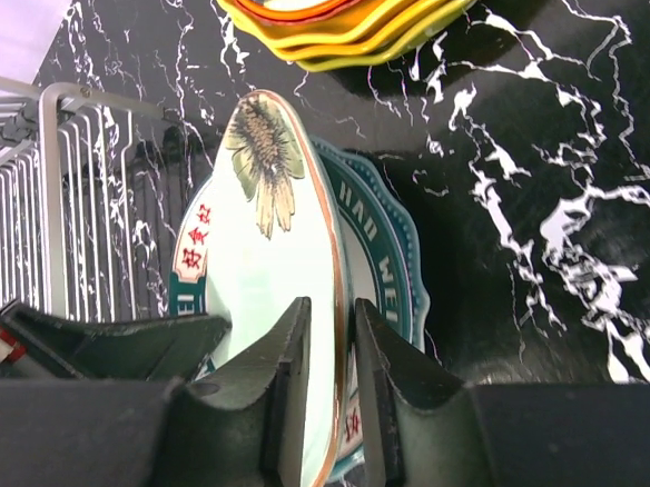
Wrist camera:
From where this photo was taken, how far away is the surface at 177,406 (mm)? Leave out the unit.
33
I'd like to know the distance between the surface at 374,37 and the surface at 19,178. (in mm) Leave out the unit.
618
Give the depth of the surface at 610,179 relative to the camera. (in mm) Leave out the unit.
179
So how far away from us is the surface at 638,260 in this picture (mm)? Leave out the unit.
172
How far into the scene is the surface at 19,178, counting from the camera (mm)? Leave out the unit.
625
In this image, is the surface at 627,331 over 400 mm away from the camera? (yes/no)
no
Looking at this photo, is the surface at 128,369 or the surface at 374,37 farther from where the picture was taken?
surface at 128,369
